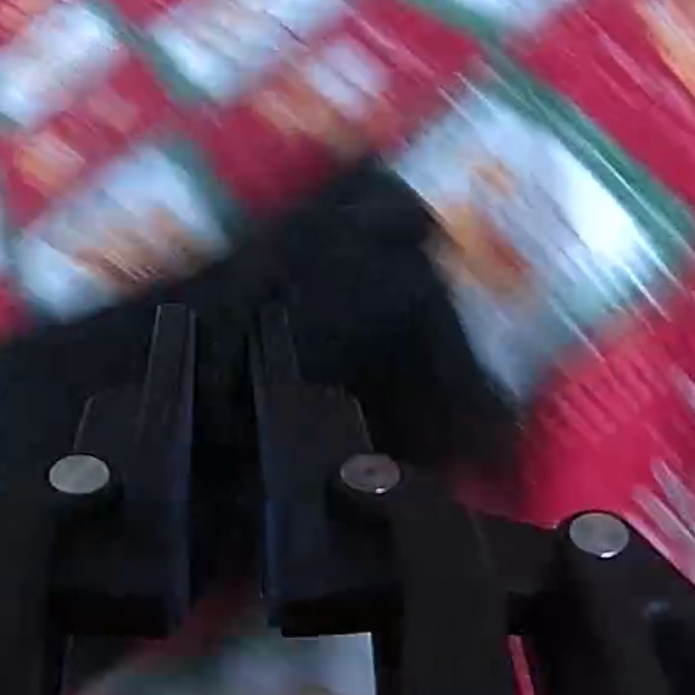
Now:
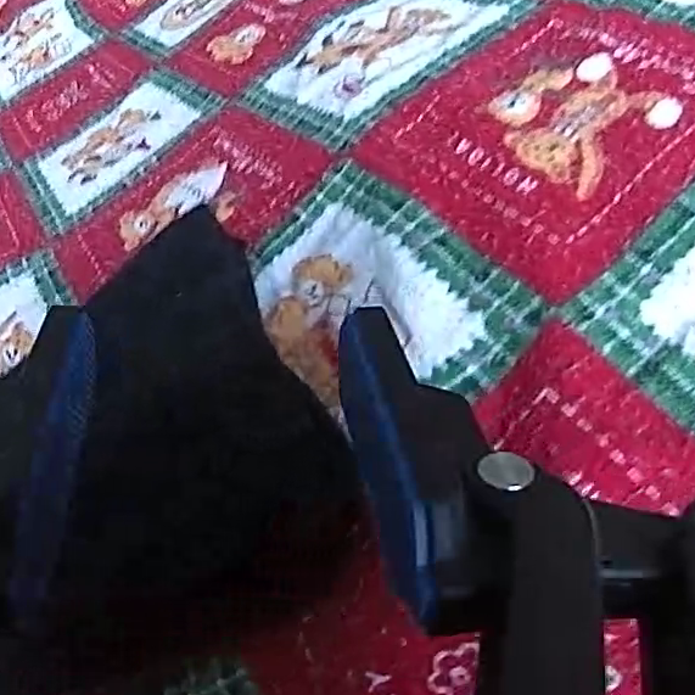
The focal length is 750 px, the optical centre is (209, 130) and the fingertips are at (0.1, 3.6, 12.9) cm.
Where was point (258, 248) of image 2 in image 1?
[419, 142]
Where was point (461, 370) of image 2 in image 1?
[634, 287]
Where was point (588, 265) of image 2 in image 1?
out of view
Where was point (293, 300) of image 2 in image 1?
[465, 204]
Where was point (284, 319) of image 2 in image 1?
[458, 223]
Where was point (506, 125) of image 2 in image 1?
[664, 43]
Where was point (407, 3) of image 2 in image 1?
out of view
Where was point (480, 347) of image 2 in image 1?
[650, 267]
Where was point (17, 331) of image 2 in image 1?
[163, 216]
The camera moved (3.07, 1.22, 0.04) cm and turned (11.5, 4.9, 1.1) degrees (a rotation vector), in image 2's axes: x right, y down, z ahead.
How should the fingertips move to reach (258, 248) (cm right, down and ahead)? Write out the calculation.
Same point in image 1: (419, 142)
Lens distortion: small
Without the rotation = (419, 142) rotated by (-11.5, -4.9, -1.1) degrees = (357, 290)
Parallax in x = 357 - 258 = 99 px
Pixels from centre = 357 - 209 = 148 px
Depth = (focal length × move right - pixels from centre × move ahead) / parallax = (750 × 3.07 - 148 × 0.04) / 99 = (2302.5 - 5.92) / 99 = 2296.58 / 99 = 23.2 cm
Right of the camera = (x - centre x) × depth / focal length = (258 - 209) × 23.2 / 750 = 1.5 cm
Down from the camera = (y - centre y) × depth / focal length = (248 - 130) × 23.2 / 750 = 3.7 cm
Offset = (right, down, depth) - fingertips = (1.5, 3.7, 23.2) - (0.1, 3.6, 12.9) = (1.4, 0.1, 10.3) cm
Between the fingers? no
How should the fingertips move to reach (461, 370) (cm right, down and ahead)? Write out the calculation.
Same point in image 1: (634, 287)
Lens distortion: too large to triangulate
Depth ≈ 14.5 cm
Right of the camera ≈ 5.3 cm
Down from the camera ≈ 5.0 cm
Offset = (right, down, depth) - fingertips = (5.3, 5.0, 14.5) - (0.1, 3.6, 12.9) = (5.2, 1.4, 1.6) cm
Between the fingers? no
